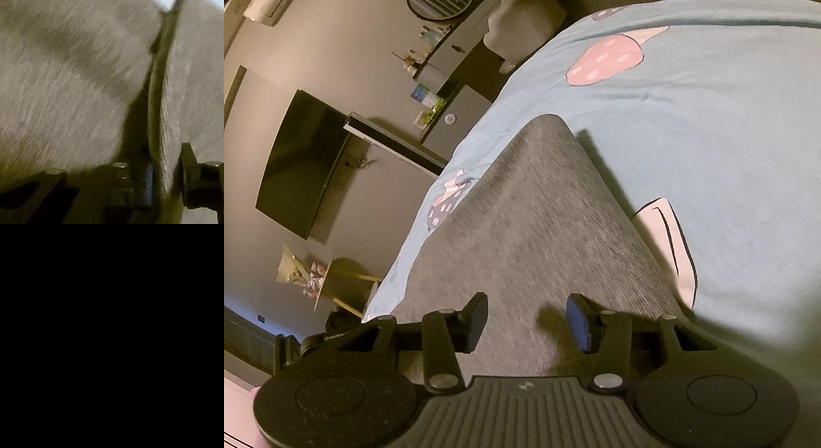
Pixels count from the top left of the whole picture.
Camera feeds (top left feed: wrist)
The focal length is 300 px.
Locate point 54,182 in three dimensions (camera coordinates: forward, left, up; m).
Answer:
(0.090, 0.018, -0.022)

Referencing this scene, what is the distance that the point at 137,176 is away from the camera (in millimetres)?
106

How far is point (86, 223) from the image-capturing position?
71mm

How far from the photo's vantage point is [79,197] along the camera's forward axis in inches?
3.25

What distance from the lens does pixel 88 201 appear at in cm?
8.0

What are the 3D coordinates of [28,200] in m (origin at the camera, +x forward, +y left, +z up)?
(0.079, 0.024, -0.025)

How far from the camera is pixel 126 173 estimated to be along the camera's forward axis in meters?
0.10

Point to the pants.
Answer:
(0, 35)

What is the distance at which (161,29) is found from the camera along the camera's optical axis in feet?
0.48

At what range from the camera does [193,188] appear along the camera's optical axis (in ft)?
0.33

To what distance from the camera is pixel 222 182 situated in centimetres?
8.8
